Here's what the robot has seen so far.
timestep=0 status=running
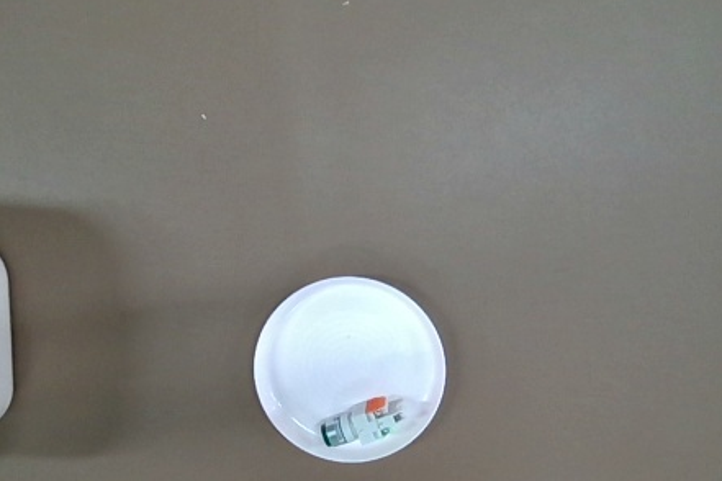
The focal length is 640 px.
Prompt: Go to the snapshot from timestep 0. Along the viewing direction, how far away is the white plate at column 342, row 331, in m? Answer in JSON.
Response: {"value_m": 0.609}

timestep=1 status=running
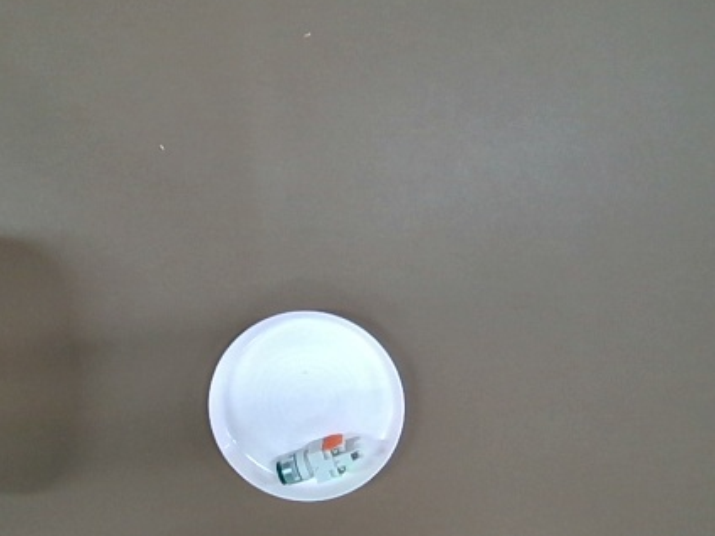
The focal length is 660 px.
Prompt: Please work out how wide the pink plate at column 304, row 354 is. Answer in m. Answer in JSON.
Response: {"value_m": 0.182}

